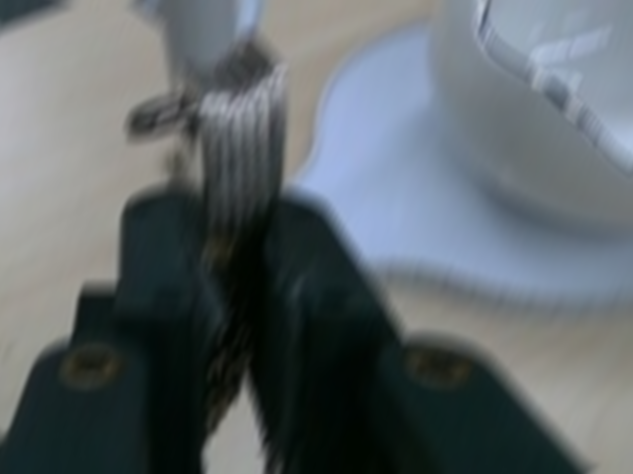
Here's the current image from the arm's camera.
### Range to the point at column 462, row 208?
approx. 12.2 inches

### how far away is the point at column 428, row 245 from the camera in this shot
approx. 11.8 inches

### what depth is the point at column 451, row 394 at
approx. 2.8 inches

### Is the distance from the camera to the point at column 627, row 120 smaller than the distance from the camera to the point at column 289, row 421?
no

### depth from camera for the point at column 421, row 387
approx. 2.8 inches

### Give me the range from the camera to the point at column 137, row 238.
approx. 3.6 inches

